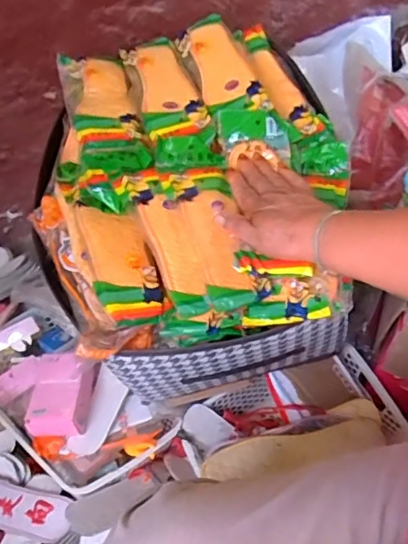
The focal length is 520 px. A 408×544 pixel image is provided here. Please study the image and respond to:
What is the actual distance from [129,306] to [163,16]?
0.58 meters

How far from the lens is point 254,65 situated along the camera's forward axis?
706 mm

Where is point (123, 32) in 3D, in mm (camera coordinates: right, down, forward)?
(-119, -364, 893)

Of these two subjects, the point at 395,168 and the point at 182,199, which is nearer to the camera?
the point at 182,199

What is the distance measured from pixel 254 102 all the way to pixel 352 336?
1.240 ft

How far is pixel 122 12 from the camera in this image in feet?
2.86

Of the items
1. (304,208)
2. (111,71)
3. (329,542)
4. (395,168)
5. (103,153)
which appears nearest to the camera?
(329,542)

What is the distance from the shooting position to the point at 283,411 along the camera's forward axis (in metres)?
0.75

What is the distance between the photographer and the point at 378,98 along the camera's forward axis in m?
0.95

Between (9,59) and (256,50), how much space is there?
0.36m

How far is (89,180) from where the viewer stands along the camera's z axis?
60.2 centimetres

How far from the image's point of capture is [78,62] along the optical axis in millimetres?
731

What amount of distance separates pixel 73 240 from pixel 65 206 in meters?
0.05

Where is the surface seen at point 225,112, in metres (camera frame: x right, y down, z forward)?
(0.027, -0.178, 0.631)

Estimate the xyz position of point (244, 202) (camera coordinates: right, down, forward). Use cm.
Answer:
(4.4, -7.1, 57.2)

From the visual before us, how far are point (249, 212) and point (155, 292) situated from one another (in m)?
0.13

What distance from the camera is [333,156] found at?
623mm

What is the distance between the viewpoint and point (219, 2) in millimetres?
950

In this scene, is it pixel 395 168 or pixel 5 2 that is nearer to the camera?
pixel 5 2

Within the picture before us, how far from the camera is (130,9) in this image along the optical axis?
2.885 feet

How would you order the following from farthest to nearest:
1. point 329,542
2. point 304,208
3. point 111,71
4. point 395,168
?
point 395,168 > point 111,71 > point 304,208 > point 329,542

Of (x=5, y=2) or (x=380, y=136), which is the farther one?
(x=380, y=136)

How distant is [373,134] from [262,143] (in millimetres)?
340
